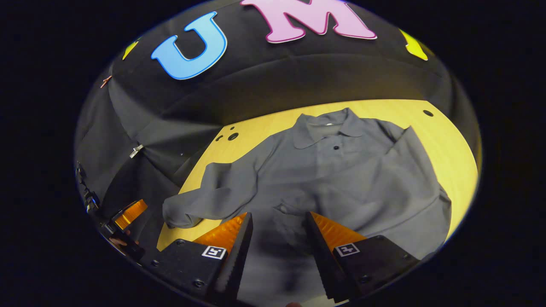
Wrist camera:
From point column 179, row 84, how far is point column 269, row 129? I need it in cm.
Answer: 44.7 centimetres
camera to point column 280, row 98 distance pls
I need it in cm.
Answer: 49.3 centimetres
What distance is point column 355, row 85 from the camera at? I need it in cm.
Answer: 37.6 centimetres
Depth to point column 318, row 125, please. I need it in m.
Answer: 0.409 metres
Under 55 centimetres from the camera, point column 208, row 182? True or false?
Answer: True
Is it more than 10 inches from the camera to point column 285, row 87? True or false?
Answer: True
